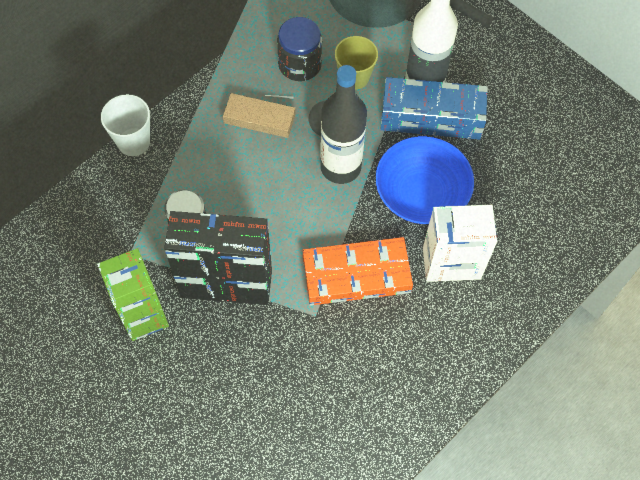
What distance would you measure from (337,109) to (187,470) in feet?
2.067

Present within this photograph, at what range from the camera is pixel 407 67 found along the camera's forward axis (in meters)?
1.836

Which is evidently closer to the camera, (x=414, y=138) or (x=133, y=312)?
(x=133, y=312)

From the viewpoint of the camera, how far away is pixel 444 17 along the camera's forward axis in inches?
65.83

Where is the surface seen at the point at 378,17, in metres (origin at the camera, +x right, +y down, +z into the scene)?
(0.113, -0.430, 1.904)

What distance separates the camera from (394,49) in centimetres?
191.4

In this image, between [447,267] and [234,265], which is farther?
[447,267]

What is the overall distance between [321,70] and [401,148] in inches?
9.52

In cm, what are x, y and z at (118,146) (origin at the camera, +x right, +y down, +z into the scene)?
(-36.6, -17.0, 178.8)

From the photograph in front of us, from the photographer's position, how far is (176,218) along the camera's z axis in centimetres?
152.4

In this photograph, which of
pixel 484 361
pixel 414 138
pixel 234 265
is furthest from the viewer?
pixel 414 138

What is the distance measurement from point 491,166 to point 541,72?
0.768 ft

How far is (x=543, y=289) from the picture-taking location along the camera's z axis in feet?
5.628

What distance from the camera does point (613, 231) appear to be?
1762 mm

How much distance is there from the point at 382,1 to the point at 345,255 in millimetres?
509

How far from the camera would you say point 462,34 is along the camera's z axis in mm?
1933

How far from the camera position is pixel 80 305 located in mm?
1694
